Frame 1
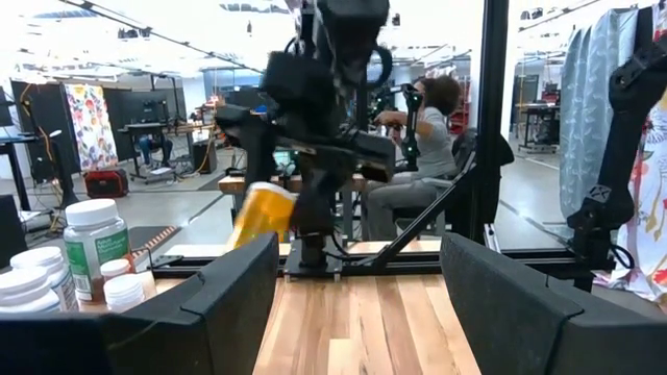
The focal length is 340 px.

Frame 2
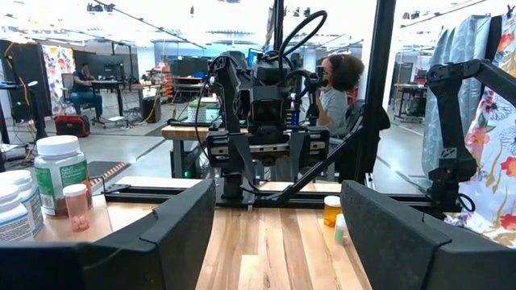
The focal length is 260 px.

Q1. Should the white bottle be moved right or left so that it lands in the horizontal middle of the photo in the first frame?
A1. Right.

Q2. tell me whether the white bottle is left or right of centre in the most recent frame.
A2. Left.

